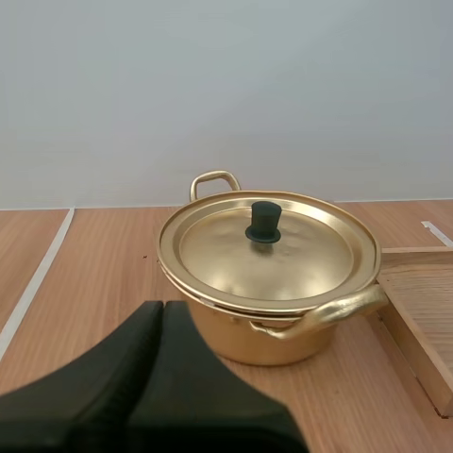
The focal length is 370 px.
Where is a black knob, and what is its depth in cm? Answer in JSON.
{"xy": [264, 222], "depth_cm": 27.0}
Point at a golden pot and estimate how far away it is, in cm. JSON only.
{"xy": [270, 283], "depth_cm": 24.3}
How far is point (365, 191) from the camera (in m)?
0.496
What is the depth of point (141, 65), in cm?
40.3
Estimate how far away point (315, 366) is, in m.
0.271
